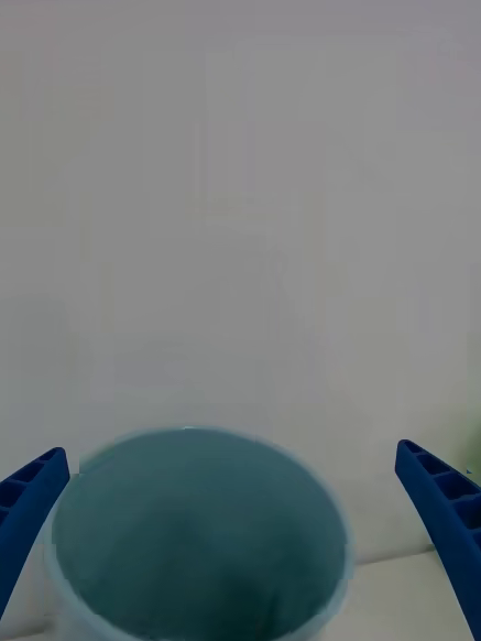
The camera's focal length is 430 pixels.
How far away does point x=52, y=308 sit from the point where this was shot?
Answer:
The scene depth at point x=52, y=308 is 11.3 inches.
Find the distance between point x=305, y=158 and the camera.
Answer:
The camera sees point x=305, y=158 at a depth of 12.1 inches.
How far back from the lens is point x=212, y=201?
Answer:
The range from the camera to point x=212, y=201 is 11.7 inches.
